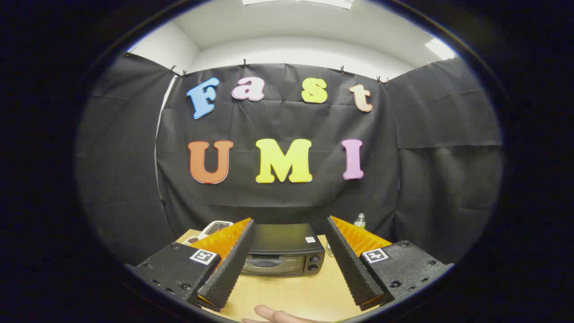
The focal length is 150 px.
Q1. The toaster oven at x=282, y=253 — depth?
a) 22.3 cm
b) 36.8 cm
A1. b

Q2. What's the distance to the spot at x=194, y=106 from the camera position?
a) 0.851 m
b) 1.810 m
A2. a

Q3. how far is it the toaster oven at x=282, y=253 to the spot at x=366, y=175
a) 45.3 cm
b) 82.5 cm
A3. b

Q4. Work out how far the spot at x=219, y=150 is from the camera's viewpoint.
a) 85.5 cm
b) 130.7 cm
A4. a

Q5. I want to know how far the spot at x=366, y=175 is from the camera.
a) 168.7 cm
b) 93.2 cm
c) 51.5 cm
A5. b

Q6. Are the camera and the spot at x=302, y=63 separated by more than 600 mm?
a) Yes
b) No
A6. a

